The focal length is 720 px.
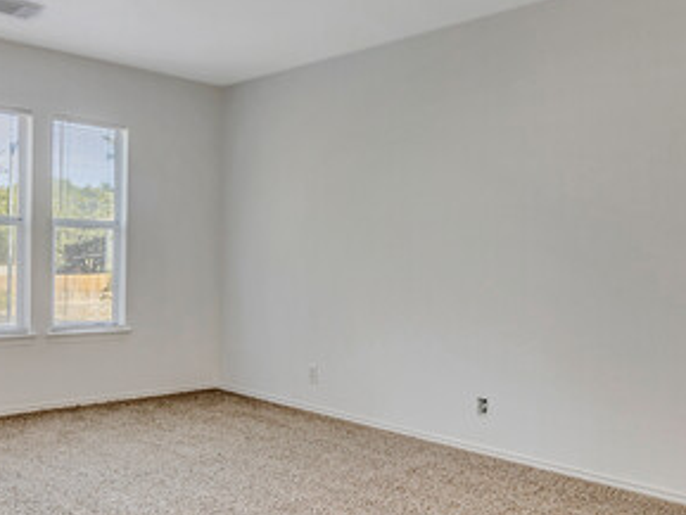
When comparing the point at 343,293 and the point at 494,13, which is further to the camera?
the point at 343,293

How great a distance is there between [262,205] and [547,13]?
8.09 ft

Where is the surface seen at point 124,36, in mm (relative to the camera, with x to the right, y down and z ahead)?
(-1425, -1426, 4526)

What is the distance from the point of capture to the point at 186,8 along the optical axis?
4039 mm

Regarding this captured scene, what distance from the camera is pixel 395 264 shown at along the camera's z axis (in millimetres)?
4764

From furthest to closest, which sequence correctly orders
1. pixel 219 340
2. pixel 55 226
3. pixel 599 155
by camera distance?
1. pixel 219 340
2. pixel 55 226
3. pixel 599 155

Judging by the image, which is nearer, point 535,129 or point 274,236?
point 535,129

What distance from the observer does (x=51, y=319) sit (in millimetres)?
4845

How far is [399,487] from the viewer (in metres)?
3.60

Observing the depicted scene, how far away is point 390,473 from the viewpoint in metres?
3.83

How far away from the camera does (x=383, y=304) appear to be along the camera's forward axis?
4.82m

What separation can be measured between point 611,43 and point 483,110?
0.75 m

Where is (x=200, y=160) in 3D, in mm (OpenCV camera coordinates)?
(-1190, -797, 5803)

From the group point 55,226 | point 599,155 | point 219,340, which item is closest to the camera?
point 599,155

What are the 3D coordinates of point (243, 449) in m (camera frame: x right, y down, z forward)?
(-0.59, 1.12, 4.10)

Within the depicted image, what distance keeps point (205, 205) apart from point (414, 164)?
6.43ft

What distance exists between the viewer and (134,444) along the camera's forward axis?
160 inches

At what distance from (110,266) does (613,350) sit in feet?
11.4

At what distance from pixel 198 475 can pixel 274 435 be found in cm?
94

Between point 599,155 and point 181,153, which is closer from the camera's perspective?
point 599,155

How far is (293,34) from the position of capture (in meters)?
4.59

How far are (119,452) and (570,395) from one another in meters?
2.48

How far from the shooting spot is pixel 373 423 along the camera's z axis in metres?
4.84
